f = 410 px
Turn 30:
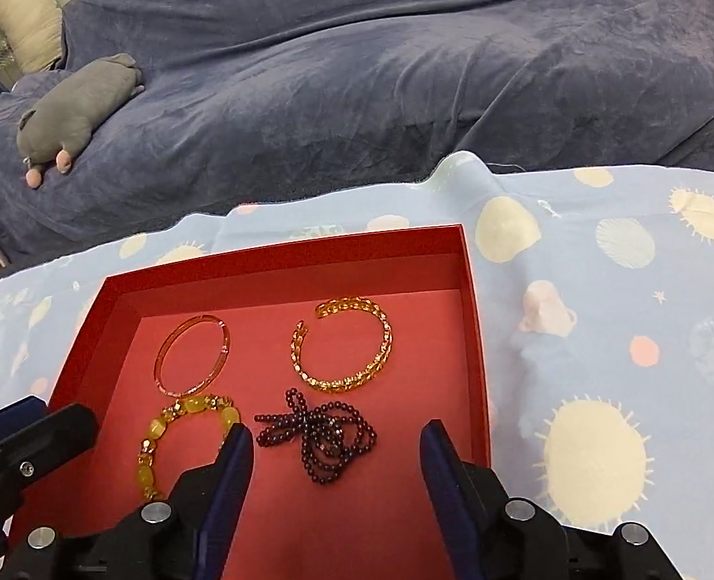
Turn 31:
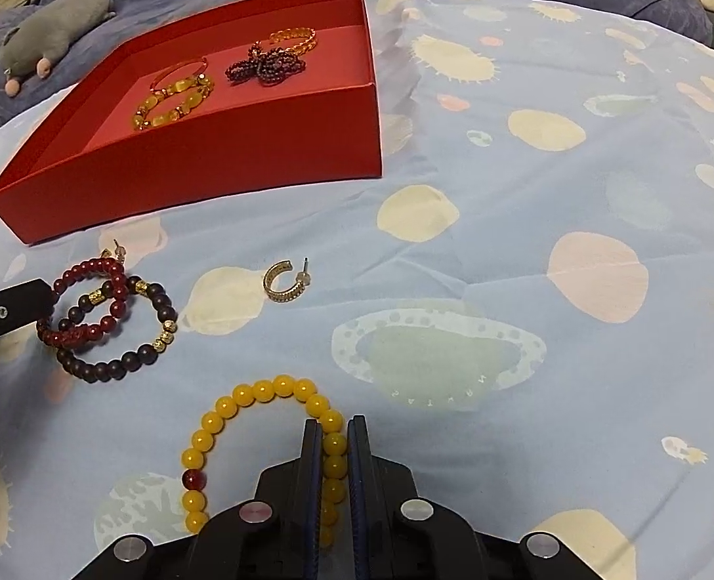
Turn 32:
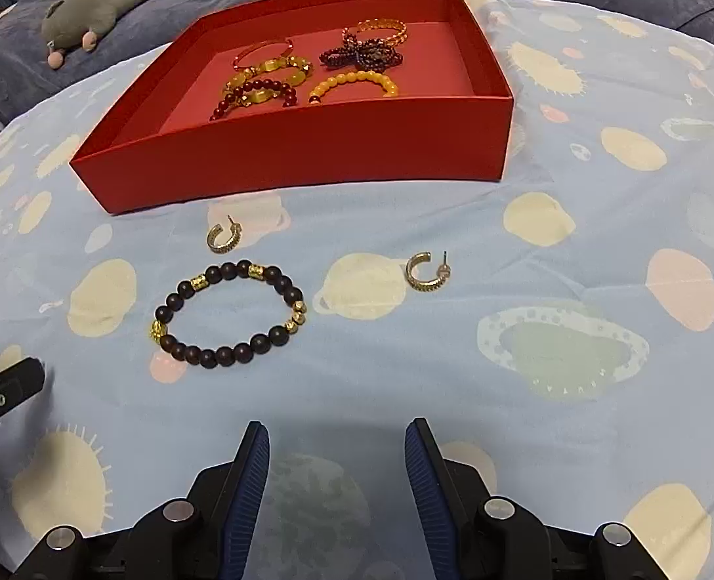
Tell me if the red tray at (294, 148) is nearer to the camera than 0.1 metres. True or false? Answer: False.
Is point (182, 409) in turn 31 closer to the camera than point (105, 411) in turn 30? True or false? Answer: True.
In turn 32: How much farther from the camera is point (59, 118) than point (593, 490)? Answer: 0.274 metres.
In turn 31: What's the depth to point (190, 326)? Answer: 0.154 metres.
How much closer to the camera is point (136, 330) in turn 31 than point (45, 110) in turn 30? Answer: 0.576 metres.
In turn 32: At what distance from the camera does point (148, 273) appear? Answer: 0.196 metres.
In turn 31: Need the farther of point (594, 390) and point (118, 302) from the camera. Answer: Point (118, 302).
